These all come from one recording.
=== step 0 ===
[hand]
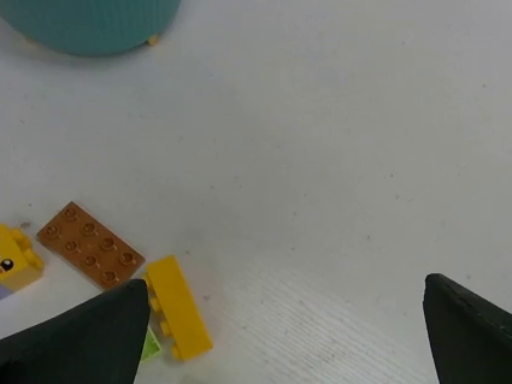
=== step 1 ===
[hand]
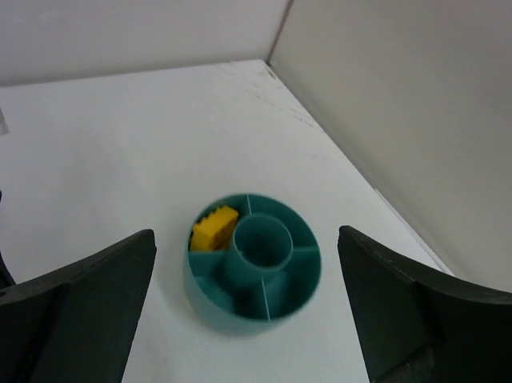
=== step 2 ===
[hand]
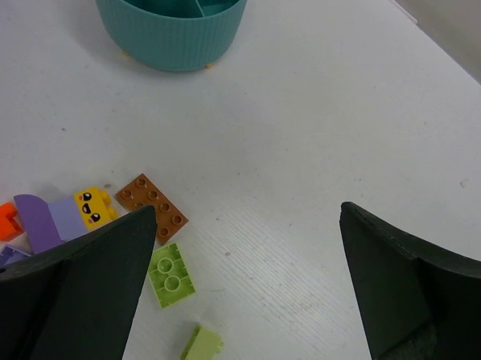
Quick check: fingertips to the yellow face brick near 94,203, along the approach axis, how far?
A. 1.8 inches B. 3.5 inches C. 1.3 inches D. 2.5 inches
D. 2.5 inches
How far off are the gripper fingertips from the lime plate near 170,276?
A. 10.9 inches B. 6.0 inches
B. 6.0 inches
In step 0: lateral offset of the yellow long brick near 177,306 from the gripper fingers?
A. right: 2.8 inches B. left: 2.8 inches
B. left: 2.8 inches
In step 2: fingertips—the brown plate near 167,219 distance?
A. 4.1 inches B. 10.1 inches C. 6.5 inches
C. 6.5 inches
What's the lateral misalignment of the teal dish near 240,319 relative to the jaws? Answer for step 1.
left: 0.4 inches
